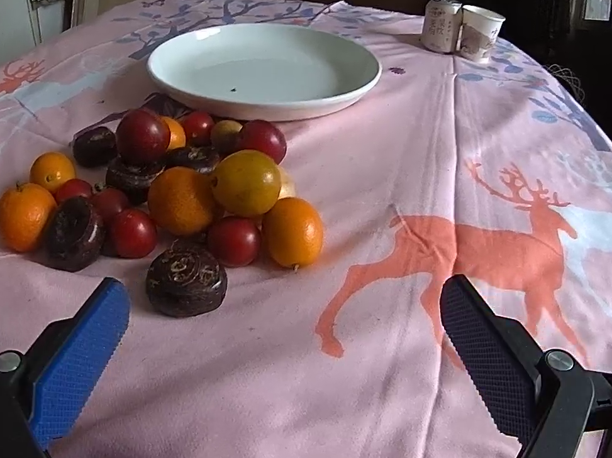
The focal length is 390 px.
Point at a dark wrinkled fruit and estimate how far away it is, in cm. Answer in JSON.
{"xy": [184, 283], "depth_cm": 18.0}
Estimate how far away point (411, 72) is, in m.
0.498
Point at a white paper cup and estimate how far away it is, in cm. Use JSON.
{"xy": [481, 25], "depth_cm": 53.7}
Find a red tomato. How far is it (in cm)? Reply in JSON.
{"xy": [233, 237], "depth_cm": 20.8}
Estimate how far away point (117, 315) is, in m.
0.101
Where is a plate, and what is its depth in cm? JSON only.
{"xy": [237, 70], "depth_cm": 44.4}
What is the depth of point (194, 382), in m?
0.148
